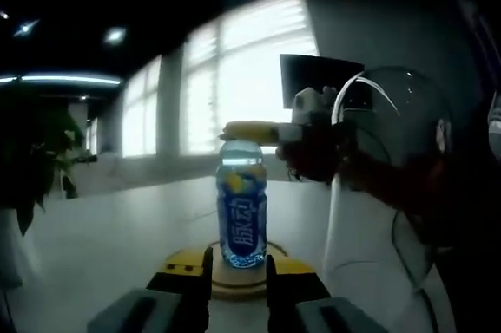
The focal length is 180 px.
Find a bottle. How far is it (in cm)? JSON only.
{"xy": [240, 173], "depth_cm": 22.8}
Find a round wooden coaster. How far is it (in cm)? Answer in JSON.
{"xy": [234, 284], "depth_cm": 20.6}
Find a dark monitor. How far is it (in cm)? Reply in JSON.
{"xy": [304, 72], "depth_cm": 99.1}
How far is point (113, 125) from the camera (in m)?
3.674
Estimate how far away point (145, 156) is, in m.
2.792
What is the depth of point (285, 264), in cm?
9.1
